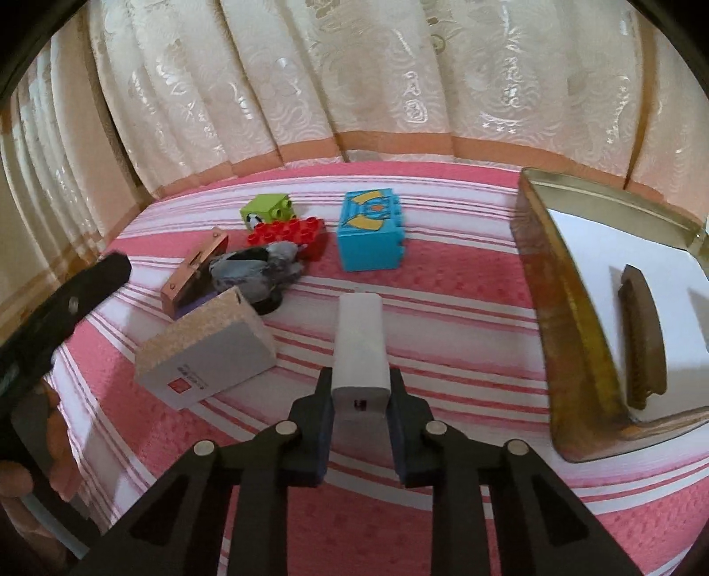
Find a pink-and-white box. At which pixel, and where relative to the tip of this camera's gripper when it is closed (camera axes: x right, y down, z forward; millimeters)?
(208,350), offset (-75, -14, -9)

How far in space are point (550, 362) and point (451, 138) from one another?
0.957ft

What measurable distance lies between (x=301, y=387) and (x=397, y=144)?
1.028 ft

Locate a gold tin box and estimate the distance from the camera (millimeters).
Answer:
(559,310), 108 millimeters

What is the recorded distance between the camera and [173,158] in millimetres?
372

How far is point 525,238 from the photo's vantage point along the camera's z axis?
6.38 inches

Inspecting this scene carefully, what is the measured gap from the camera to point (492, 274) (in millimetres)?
169

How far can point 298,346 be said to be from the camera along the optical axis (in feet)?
0.510

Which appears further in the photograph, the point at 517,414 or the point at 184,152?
the point at 184,152

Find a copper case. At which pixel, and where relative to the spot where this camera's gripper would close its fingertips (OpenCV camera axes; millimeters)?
(195,270), offset (-119, -62, 43)

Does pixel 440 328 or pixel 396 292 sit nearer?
pixel 440 328

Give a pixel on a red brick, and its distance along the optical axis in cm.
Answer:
[288,235], 19.5 cm

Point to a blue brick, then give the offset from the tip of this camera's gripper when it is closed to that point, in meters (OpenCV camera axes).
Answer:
[370, 231], offset (0.007, -0.083, 0.036)

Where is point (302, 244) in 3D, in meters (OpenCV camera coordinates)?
(-0.040, -0.044, 0.193)

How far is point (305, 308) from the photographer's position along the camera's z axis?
0.174m

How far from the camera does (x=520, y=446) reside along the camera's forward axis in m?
0.063

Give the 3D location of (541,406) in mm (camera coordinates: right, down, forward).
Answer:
(92, 51, 107)

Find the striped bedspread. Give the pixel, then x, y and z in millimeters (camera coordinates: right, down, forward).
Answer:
[443,284], at (55, -14, 169)

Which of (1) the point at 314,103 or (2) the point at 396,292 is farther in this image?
(1) the point at 314,103

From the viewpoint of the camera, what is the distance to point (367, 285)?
0.179m

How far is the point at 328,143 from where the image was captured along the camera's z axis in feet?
1.058

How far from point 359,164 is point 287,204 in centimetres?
15.1

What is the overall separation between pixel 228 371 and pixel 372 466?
88mm
